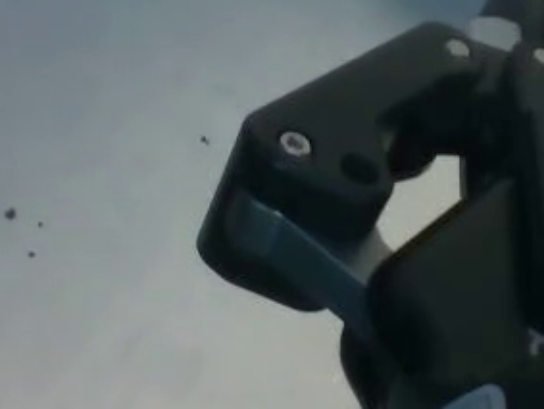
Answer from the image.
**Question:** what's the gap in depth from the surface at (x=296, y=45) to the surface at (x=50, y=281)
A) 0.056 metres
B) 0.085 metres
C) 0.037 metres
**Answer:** A

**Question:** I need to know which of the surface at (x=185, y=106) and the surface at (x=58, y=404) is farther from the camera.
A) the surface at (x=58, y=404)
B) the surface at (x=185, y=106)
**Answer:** A

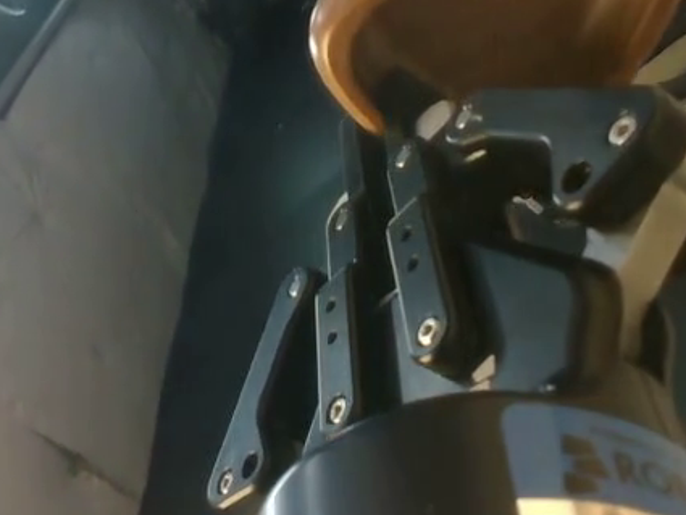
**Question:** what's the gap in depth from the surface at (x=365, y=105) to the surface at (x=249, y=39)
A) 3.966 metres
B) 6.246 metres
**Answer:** A

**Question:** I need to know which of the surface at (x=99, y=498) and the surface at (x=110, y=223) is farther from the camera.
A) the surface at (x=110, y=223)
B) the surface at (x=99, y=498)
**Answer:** A

